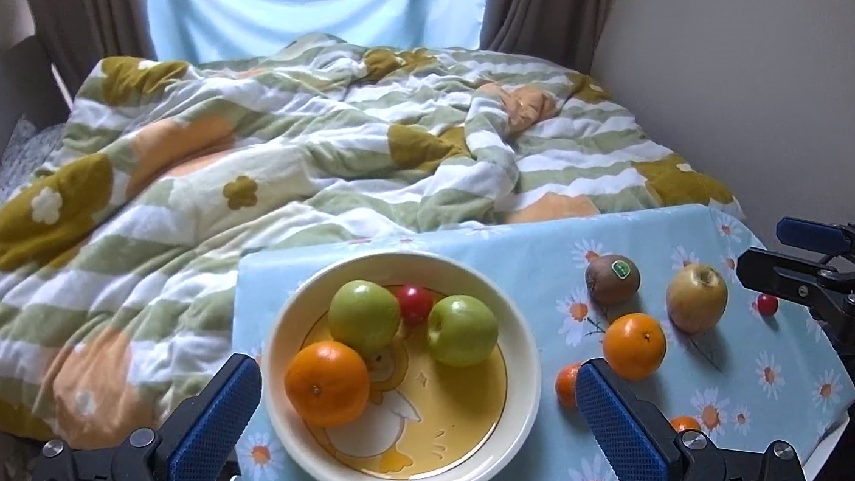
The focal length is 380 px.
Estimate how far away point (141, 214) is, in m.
0.536
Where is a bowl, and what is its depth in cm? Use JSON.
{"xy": [438, 430], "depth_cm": 24.9}
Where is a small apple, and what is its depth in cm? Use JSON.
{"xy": [461, 331], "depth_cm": 25.4}
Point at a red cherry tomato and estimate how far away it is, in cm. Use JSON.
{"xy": [414, 298], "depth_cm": 29.1}
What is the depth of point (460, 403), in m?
0.263
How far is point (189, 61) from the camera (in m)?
1.131
